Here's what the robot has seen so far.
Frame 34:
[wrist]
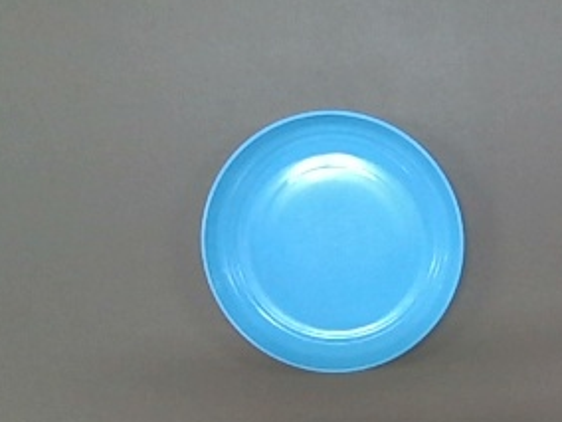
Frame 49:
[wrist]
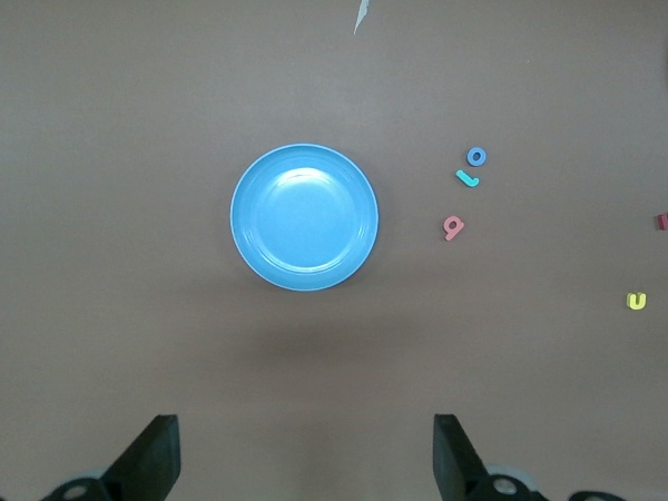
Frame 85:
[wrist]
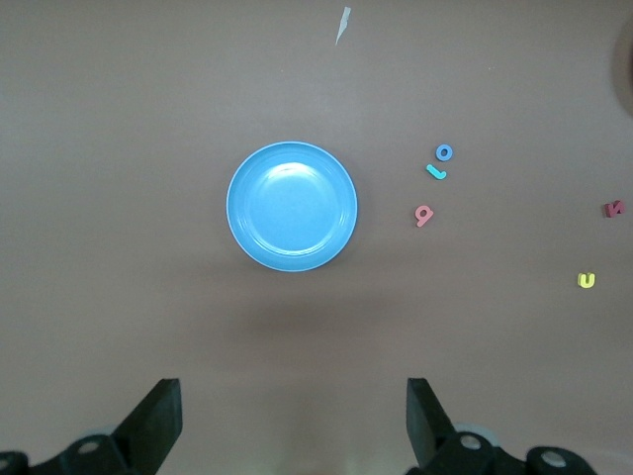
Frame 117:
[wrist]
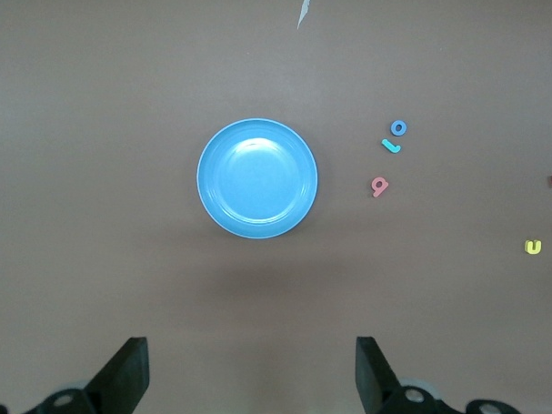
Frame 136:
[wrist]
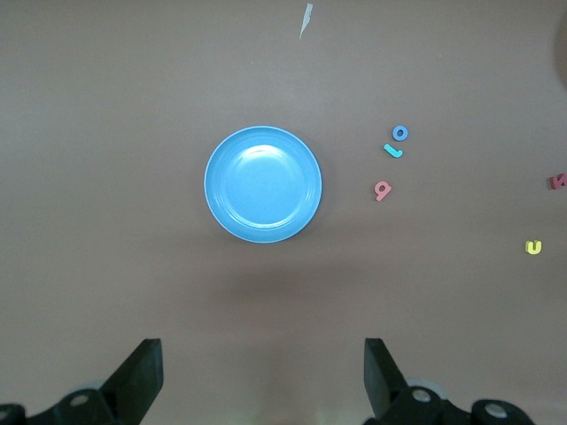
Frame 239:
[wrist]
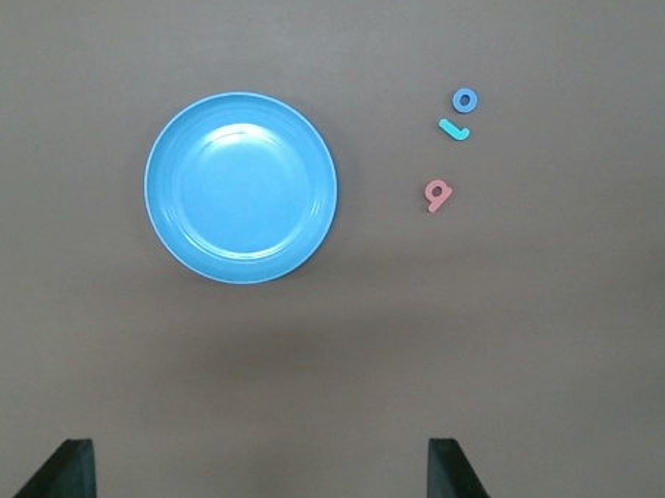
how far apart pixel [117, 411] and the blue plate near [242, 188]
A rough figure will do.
12 inches
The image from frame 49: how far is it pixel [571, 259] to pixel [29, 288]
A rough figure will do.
31 inches
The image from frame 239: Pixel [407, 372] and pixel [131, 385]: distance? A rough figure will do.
12 inches
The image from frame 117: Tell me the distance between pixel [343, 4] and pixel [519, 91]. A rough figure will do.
13 inches
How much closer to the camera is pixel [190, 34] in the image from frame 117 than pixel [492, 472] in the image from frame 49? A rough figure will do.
4 inches
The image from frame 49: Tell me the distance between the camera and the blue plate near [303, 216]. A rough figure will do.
24 inches
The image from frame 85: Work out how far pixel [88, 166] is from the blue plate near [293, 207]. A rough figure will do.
13 inches
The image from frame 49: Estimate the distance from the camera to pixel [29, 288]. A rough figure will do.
24 inches
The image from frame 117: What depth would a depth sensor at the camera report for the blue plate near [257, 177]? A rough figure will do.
24 inches
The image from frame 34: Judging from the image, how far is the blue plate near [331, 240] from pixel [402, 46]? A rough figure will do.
6 inches
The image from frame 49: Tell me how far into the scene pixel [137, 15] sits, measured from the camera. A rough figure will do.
22 inches
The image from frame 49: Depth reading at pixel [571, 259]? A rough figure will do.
24 inches
